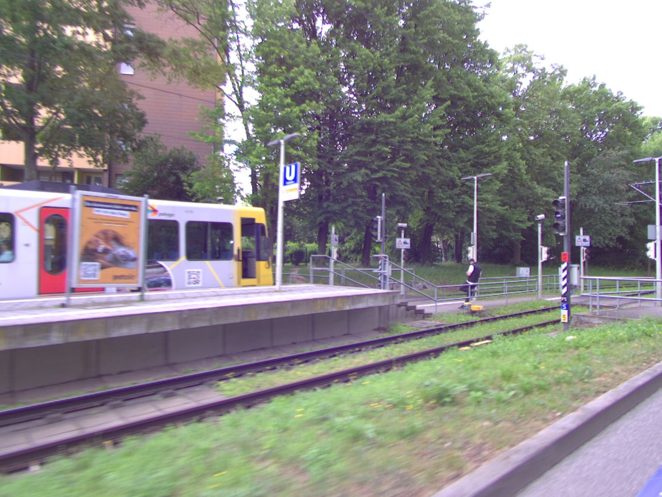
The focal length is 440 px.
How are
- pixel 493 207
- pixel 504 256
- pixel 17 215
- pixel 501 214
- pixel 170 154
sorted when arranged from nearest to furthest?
pixel 17 215, pixel 493 207, pixel 170 154, pixel 501 214, pixel 504 256

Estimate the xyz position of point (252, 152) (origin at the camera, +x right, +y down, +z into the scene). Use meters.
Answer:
(-3.58, -4.19, 19.96)

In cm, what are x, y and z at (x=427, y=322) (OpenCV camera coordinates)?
(275, 200, 1259)

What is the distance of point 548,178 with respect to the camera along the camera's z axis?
34960 millimetres

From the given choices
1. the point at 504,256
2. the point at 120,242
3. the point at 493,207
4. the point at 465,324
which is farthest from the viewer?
the point at 504,256

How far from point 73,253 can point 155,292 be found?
261 cm

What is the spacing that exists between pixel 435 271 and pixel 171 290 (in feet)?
64.7

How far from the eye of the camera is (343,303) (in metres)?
10.4

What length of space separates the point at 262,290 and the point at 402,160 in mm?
14978

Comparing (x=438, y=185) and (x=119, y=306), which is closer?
(x=119, y=306)

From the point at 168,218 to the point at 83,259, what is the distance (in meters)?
3.81

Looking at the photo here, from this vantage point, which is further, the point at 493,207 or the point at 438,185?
the point at 438,185

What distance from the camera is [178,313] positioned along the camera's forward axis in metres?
7.75

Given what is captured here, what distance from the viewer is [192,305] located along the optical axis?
313 inches

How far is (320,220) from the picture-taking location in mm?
23761

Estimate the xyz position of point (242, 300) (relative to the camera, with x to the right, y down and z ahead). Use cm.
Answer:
(-176, 100, 876)

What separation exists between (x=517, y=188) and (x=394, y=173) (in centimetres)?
1845

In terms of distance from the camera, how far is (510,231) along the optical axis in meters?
31.5

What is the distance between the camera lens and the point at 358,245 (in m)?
30.7

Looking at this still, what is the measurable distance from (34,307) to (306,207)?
21.5 metres

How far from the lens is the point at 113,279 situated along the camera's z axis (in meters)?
9.09

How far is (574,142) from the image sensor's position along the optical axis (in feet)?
114
